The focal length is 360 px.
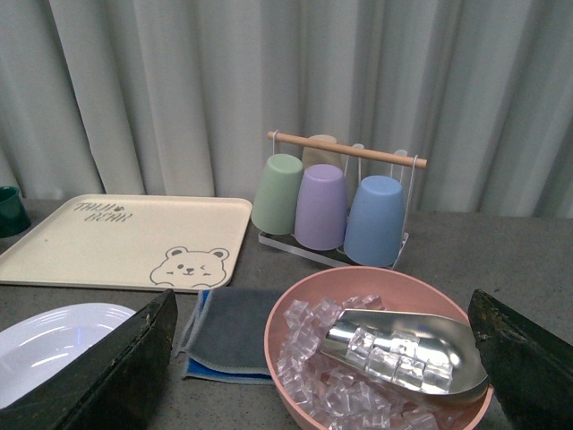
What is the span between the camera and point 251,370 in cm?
38.5

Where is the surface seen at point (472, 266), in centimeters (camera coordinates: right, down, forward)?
(29.8, 7.6, 56.9)

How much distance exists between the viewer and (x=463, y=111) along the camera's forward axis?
2.124 ft

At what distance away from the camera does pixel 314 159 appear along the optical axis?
600 mm

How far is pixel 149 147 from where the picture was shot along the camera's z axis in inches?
27.57

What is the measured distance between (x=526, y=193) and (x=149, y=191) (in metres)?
0.76

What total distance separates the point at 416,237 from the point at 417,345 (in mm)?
352

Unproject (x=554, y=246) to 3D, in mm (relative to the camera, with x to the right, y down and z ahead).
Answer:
(467, 48, 615)

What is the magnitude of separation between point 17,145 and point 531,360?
88.3 cm

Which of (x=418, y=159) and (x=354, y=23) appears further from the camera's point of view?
(x=354, y=23)

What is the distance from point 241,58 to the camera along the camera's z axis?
0.59m

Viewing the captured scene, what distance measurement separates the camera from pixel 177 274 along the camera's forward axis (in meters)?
0.55

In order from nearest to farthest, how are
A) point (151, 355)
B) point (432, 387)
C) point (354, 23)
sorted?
1. point (151, 355)
2. point (432, 387)
3. point (354, 23)

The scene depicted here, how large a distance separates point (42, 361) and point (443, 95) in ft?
2.41

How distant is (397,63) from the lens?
0.61 m

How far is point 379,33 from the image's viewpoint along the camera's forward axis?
59.6 centimetres

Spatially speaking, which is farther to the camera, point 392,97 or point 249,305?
point 392,97

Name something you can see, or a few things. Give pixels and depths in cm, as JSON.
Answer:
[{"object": "scoop", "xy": [394, 345], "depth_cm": 32.5}, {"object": "ice", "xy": [309, 354], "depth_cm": 34.1}, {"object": "pink bowl", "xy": [290, 318], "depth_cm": 36.4}]
